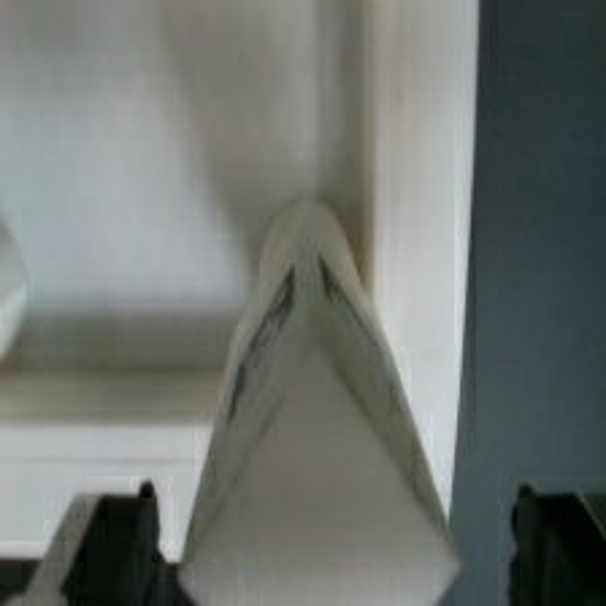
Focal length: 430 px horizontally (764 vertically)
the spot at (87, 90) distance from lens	139 mm.
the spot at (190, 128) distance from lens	141 mm.
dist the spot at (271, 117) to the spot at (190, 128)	27 mm.
